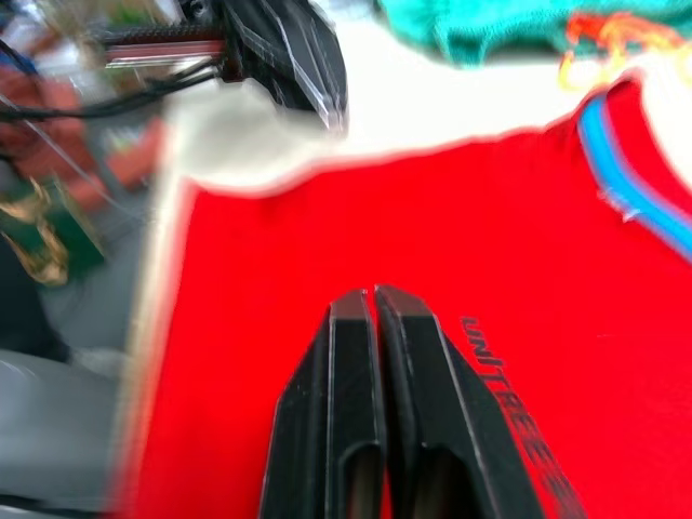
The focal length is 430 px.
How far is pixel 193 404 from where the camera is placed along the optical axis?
0.128 meters

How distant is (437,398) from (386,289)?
32mm

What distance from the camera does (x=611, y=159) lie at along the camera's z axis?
0.194 metres

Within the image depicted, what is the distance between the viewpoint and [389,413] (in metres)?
0.064

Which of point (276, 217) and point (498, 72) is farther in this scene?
point (498, 72)

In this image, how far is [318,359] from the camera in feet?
0.223

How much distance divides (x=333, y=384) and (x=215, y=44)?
17.0 centimetres

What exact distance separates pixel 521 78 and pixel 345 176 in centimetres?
15.3

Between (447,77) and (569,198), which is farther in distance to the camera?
(447,77)

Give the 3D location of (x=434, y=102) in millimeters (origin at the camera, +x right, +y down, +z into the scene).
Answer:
(55, -96, 266)

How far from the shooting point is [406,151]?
236mm

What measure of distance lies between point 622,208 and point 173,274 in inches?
7.55

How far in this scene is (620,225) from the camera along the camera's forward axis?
0.177 m

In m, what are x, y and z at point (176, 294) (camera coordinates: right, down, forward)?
(-0.066, 0.015, 0.166)

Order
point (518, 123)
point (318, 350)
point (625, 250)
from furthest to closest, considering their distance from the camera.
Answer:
point (518, 123), point (625, 250), point (318, 350)

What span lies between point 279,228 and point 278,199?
1.9 cm

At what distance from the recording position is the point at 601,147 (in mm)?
197

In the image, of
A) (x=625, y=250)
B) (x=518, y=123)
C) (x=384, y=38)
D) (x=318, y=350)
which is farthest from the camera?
(x=384, y=38)

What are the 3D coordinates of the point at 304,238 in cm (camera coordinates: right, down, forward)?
(-1.8, -0.7, 18.2)

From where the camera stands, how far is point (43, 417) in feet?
0.926

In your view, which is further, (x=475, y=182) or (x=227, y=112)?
(x=227, y=112)

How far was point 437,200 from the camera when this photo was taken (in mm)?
193

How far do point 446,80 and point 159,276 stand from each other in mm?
220
